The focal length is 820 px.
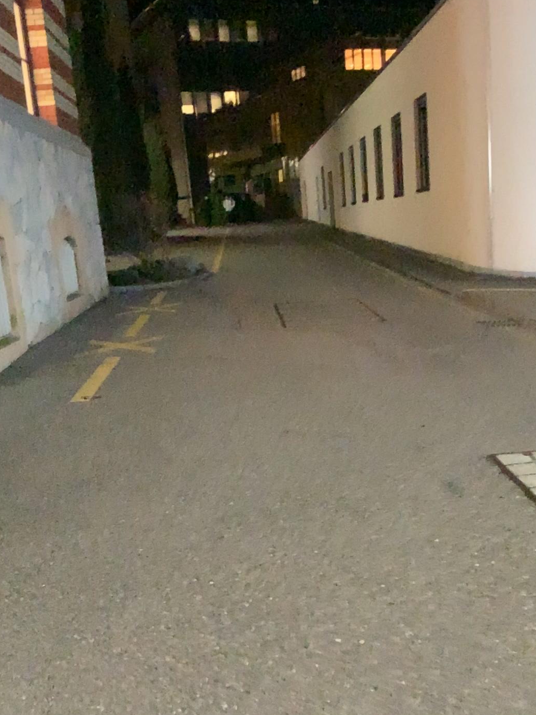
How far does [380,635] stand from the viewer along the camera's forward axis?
8.87 feet

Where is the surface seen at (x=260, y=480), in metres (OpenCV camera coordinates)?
(-0.04, 0.63, 4.18)

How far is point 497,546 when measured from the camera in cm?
330

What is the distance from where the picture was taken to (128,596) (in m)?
3.09

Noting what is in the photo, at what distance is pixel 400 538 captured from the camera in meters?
3.43

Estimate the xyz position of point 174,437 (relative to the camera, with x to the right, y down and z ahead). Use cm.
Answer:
(-56, 48, 494)

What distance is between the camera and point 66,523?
3.85 metres

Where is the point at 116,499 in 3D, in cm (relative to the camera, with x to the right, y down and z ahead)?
(-75, 71, 408)

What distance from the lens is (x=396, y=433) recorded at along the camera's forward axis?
464 cm

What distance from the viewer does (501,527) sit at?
348 cm

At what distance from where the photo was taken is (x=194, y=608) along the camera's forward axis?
298cm

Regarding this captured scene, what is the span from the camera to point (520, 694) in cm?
233
